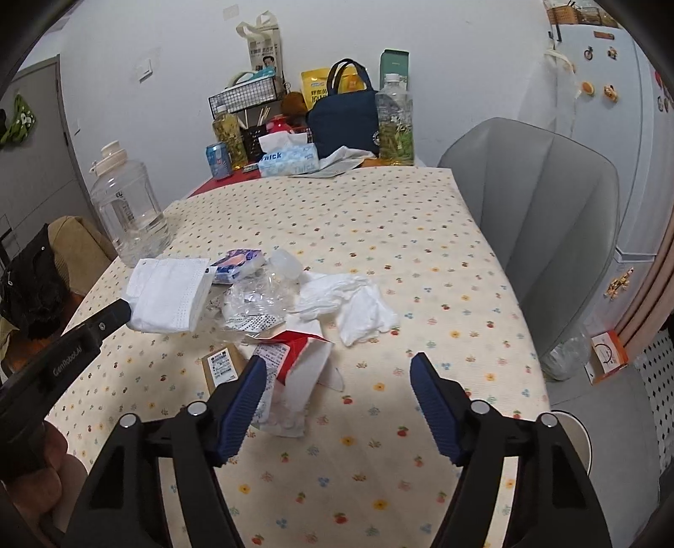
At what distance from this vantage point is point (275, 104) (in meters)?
0.73

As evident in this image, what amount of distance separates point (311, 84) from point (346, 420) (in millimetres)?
875

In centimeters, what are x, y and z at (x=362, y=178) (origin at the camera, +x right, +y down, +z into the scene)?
(5.2, -22.5, 49.6)

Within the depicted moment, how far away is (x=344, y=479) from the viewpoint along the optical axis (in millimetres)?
134

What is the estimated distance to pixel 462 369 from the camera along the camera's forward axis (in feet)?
0.60

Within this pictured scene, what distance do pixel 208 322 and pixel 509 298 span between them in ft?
1.05

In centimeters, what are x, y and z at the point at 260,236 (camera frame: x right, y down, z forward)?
(-11.1, -7.6, 36.3)

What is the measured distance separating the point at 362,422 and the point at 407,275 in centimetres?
16.2

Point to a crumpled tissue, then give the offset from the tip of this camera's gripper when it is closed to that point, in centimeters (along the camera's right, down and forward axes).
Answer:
(353, 304), offset (1.3, -2.3, 9.2)

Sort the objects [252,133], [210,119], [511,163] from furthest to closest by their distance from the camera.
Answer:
1. [210,119]
2. [252,133]
3. [511,163]

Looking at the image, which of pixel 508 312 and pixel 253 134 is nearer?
pixel 508 312

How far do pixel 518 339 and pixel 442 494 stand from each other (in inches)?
5.92

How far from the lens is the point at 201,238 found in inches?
15.52

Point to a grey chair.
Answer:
[534,218]

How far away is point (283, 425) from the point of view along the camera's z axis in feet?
0.50

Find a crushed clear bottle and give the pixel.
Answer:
(262, 293)

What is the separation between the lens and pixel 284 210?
425 millimetres

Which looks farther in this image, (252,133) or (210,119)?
(210,119)

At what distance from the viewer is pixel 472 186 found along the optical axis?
1.768 ft

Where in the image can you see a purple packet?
(238,263)

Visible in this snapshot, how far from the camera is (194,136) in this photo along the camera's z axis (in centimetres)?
87.2
